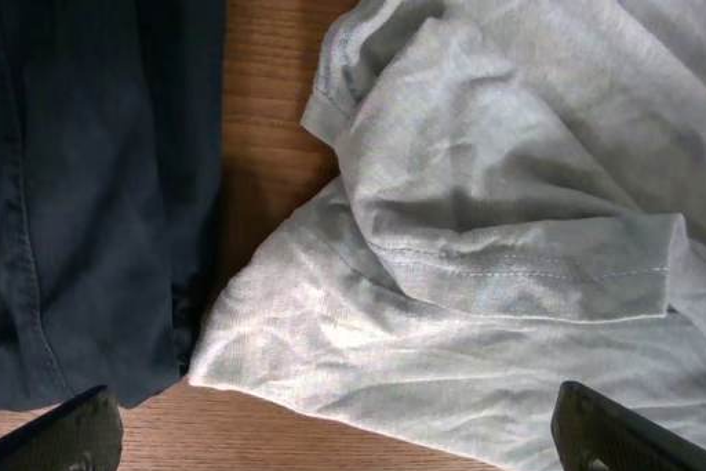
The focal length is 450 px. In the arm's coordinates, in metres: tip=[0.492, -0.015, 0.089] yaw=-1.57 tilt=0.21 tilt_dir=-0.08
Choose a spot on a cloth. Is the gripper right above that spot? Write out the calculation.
Cloth: pixel (534, 246)
Going straight down, the gripper lands at: (334, 299)
Error right in the picture ≈ 0.068 m
Error up in the picture ≈ 0.020 m
Picture right, in the arm's axes = (cos(yaw), sin(yaw)) = (cos(-1.57), sin(-1.57)) = (0.001, -1.000)
Picture up, in the arm's axes = (-sin(yaw), cos(yaw)) = (1.000, 0.001)
Move = error right · picture right + error up · picture up = 0.068 · (0.001, -1.000) + 0.020 · (1.000, 0.001) = (0.020, -0.068) m
Goal = tip + move = (0.492, -0.015) + (0.020, -0.068) = (0.512, -0.083) m
Length of the move = √(0.020² + (-0.068)²) = 0.071 m
Lined up (within 0.02 m)? 0.071 ≥ 0.02, so no
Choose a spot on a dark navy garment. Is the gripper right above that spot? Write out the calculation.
Dark navy garment: pixel (58, 90)
Going straight down, the gripper lands at: (334, 299)
Error right in the picture ≈ -0.079 m
Error up in the picture ≈ 0.068 m
Picture right, in the arm's axes = (cos(yaw), sin(yaw)) = (cos(-1.57), sin(-1.57)) = (0.001, -1.000)
Picture up, in the arm's axes = (-sin(yaw), cos(yaw)) = (1.000, 0.001)
Move = error right · picture right + error up · picture up = -0.079 · (0.001, -1.000) + 0.068 · (1.000, 0.001) = (0.068, 0.079) m
Goal = tip + move = (0.492, -0.015) + (0.068, 0.079) = (0.560, 0.064) m
Length of the move = √(0.068² + 0.079²) = 0.104 m
Lined up (within 0.02 m)? 0.104 ≥ 0.02, so no
